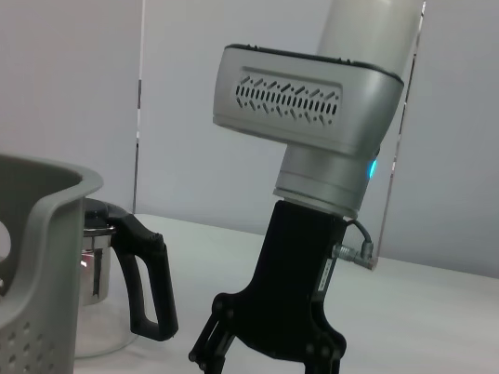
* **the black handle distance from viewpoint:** 18.1 inches
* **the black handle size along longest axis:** 4.3 inches
